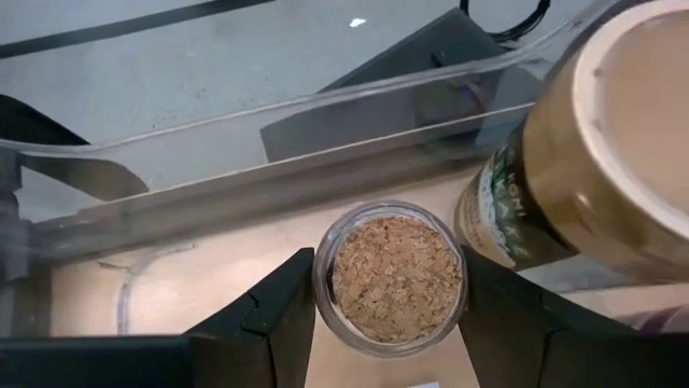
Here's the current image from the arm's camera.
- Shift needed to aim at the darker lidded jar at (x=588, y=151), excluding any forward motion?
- right by 0.037 metres; up by 0.041 metres
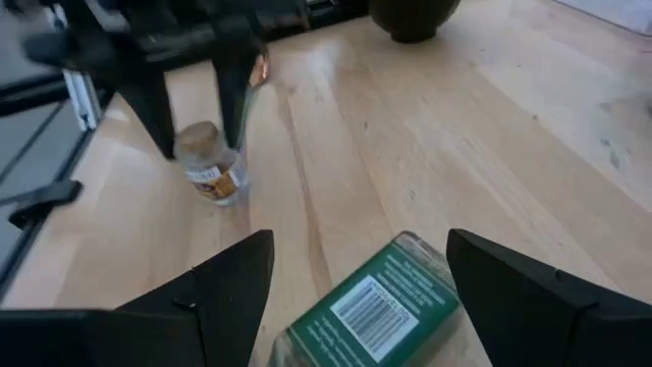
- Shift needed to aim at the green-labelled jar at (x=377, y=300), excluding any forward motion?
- right by 0.010 metres; down by 0.037 metres
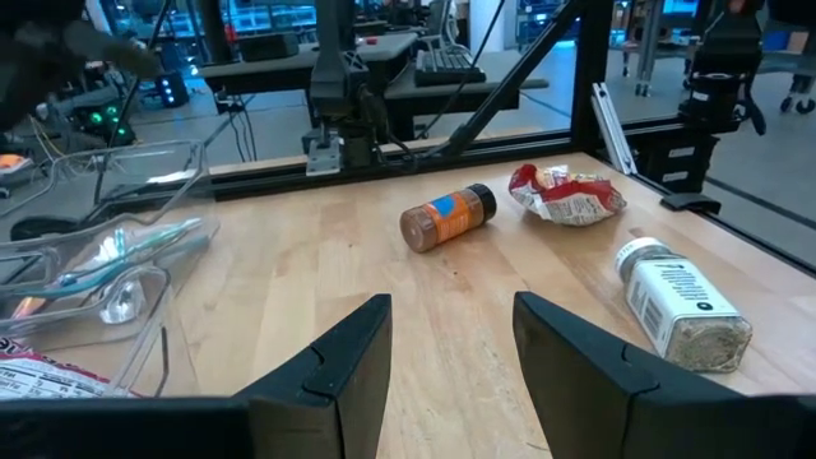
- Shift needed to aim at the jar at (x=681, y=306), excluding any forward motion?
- right by 0.165 metres; down by 0.080 metres
